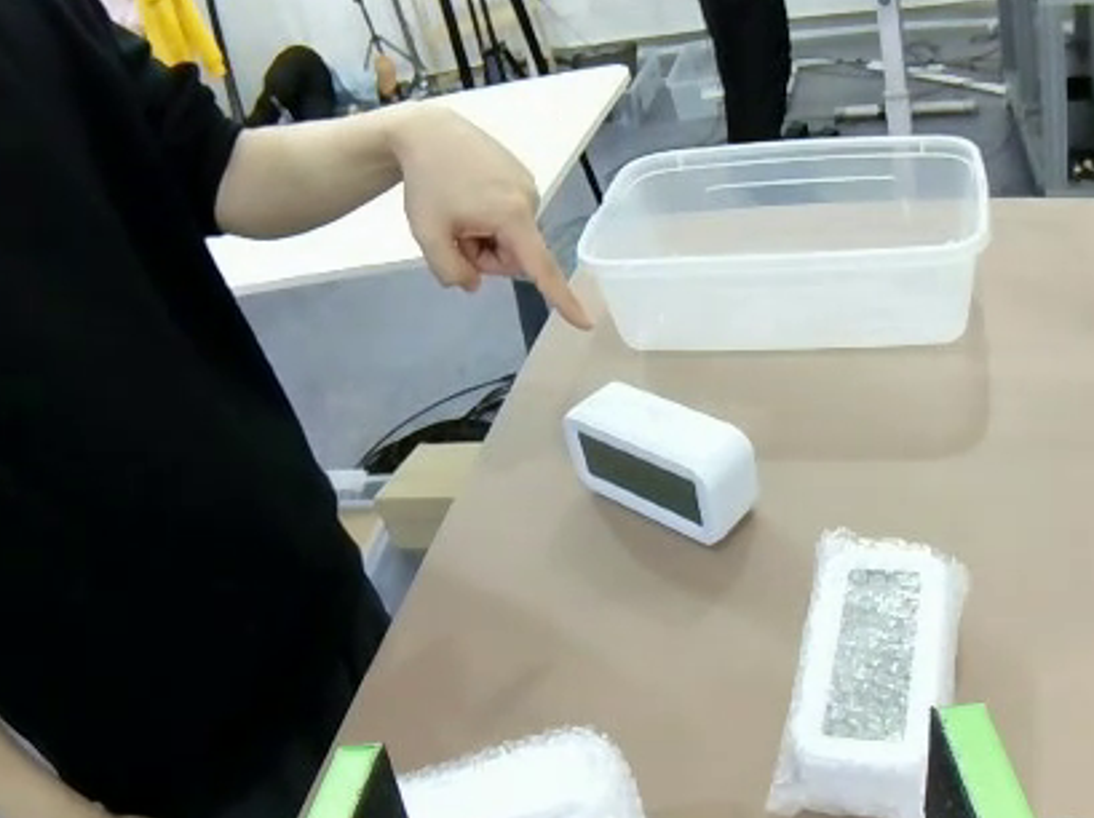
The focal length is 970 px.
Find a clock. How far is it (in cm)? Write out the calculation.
Pixel: (656, 455)
Edges: (569, 417), (756, 502)
Size in pixels = sqrt((756 - 569)^2 + (502 - 417)^2) = 205 px
Real size ≈ 14.0 cm
Depth = focal length * real size / size in pixels = 970 * 14.0 / 205 = 66.2 cm
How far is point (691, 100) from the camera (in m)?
3.487
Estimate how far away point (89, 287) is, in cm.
51.6
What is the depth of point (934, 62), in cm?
346.8
